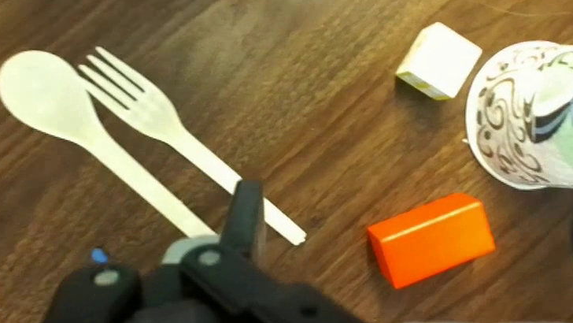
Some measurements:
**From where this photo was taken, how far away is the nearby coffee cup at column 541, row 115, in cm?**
approximately 26.9 centimetres

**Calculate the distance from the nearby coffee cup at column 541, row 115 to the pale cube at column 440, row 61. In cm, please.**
approximately 5.7 centimetres

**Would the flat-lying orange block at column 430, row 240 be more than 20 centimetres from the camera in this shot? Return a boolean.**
true

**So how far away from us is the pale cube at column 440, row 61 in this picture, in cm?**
approximately 29.4 centimetres

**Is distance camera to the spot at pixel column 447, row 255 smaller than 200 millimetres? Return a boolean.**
false

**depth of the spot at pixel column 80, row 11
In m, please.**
approximately 0.304 metres

